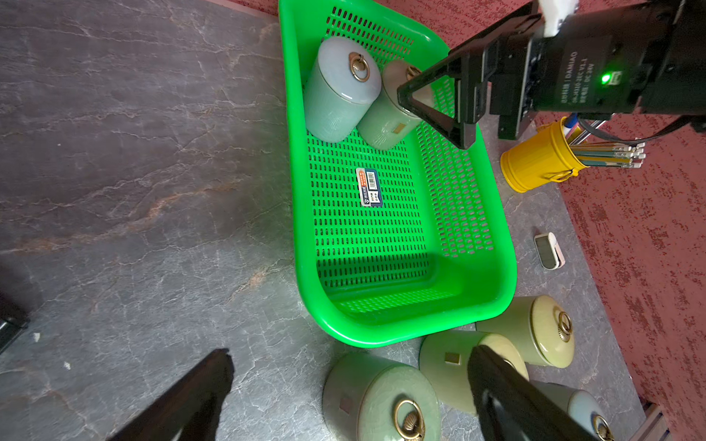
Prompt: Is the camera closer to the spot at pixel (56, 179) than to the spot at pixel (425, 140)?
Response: Yep

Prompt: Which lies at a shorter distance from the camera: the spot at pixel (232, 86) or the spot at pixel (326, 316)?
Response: spot at pixel (326, 316)

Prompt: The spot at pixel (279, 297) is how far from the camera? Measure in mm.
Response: 263

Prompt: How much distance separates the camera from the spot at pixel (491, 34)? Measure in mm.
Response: 166

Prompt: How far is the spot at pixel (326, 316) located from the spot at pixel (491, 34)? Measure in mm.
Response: 216

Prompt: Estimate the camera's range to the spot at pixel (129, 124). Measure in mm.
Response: 248

